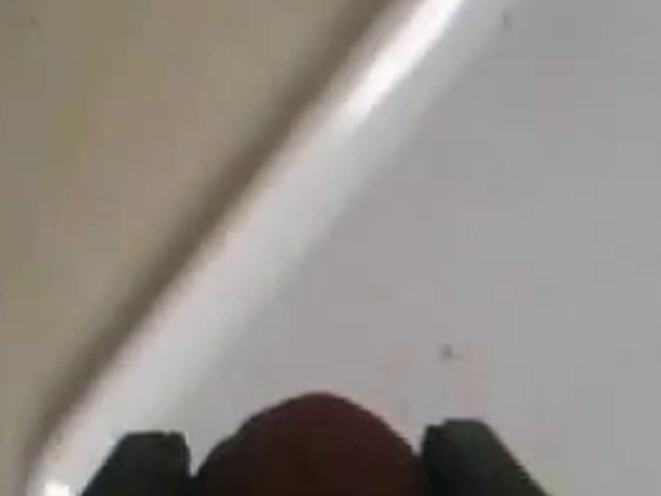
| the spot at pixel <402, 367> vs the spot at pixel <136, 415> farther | spot at pixel <136, 415> |
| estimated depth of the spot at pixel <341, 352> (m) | 0.28 |
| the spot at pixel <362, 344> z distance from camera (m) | 0.28 |
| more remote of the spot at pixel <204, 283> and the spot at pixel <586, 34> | spot at pixel <204, 283> |
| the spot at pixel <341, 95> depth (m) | 0.28 |
